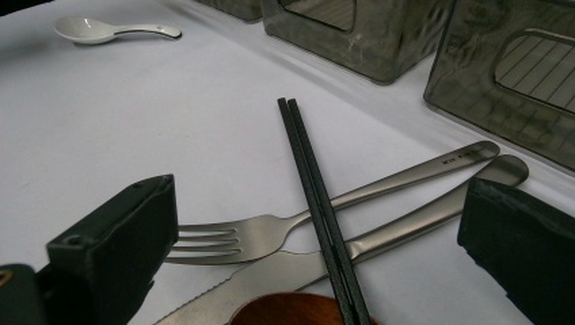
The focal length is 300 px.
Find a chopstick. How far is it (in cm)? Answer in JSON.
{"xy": [334, 251], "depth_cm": 13.4}
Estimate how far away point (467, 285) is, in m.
0.12
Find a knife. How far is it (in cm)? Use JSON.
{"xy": [286, 271], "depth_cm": 13.5}
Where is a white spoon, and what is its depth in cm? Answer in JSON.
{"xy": [84, 30], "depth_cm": 32.0}
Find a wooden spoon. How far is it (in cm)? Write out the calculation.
Location: (290, 308)
Opposite edges: (239, 308), (338, 308)
Size in pixels = 338 - 239 = 99 px
Physical size ≈ 3.9 cm
Distance = focal length × physical size / size in pixels = 300 × 3.9 / 99 = 11.8 cm
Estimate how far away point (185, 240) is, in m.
0.15
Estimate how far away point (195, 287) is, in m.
0.14
